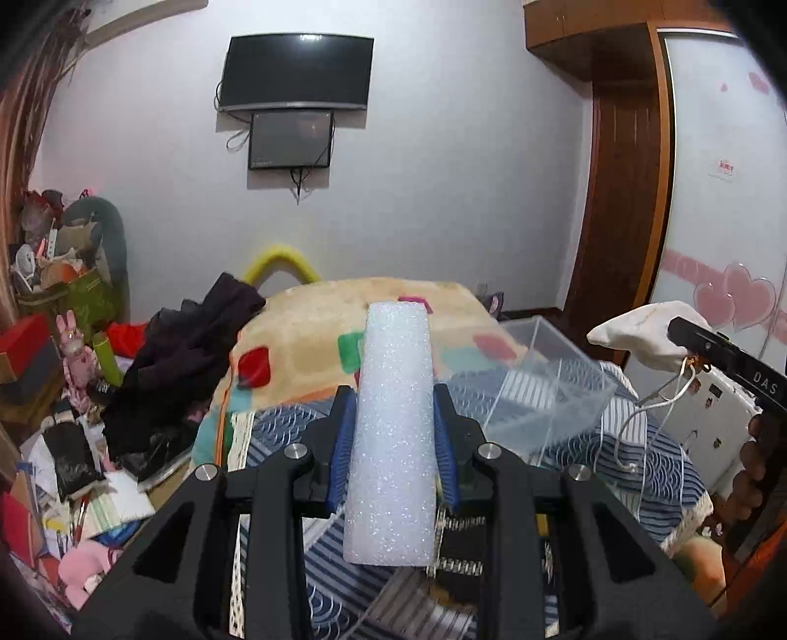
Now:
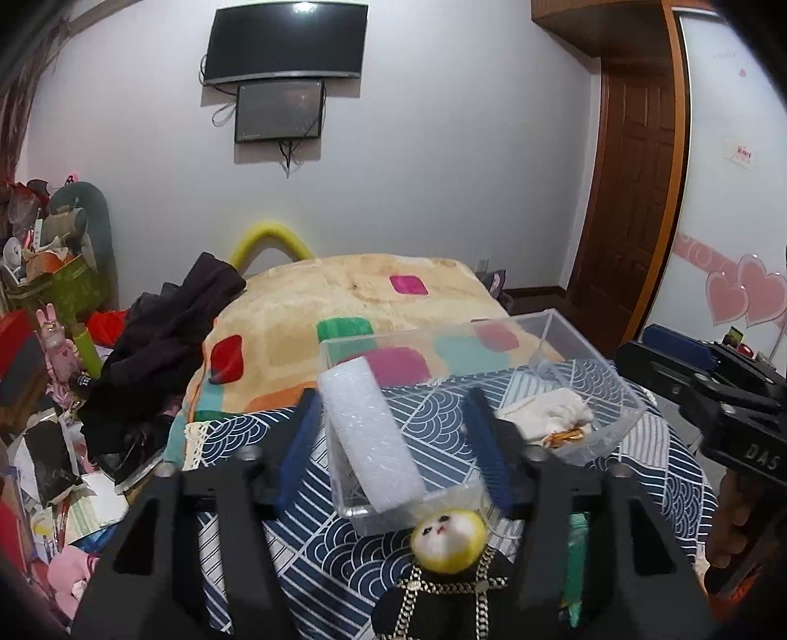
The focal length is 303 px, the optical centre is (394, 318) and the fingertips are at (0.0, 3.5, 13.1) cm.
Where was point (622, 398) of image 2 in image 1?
[602, 386]
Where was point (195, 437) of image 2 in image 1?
[241, 429]
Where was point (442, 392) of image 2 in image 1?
[452, 384]
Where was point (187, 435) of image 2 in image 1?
[233, 427]
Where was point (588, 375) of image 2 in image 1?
[573, 370]
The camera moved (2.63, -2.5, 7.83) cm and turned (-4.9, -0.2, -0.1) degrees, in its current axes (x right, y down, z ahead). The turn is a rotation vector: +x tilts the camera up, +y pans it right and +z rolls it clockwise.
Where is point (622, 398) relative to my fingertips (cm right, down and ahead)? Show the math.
Same point in image 1: (602, 386)
Lens distortion: too large to triangulate
Depth ≈ 21.0 cm
Right of the camera ≈ 20.7 cm
Down from the camera ≈ 7.3 cm
From the fingertips = (right, down, depth) − fingertips = (20.7, 7.3, 21.0) − (0.0, 3.5, 13.1) = (20.7, 3.8, 7.9) cm
Between the fingers? no
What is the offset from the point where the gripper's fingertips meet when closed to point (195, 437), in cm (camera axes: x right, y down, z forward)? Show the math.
Same point in image 1: (241, 429)
Lens distortion: too large to triangulate
Depth ≈ 24.4 cm
Right of the camera ≈ -20.4 cm
Down from the camera ≈ 12.3 cm
From the fingertips = (right, down, depth) − fingertips = (-20.4, 12.3, 24.4) − (0.0, 3.5, 13.1) = (-20.4, 8.8, 11.3) cm
Between the fingers? no
